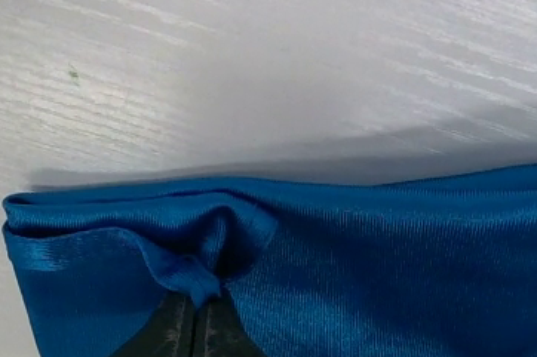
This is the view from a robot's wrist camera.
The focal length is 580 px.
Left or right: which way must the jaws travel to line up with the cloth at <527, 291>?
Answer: Pretty sure it's right.
